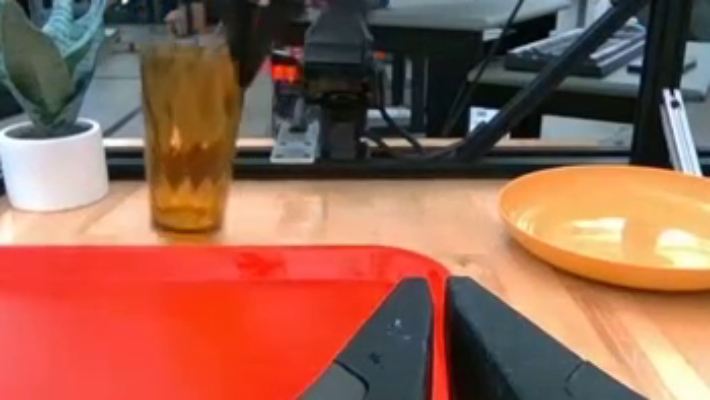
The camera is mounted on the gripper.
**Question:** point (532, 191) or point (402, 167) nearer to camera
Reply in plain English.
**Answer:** Point (532, 191) is closer to the camera.

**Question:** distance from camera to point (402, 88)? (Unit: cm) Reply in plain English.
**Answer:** It's about 113.8 cm away.

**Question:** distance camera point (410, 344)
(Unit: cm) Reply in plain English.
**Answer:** The camera is 8.0 cm from point (410, 344).

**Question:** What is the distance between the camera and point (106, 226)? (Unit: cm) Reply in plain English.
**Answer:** The camera is 63.5 cm from point (106, 226).

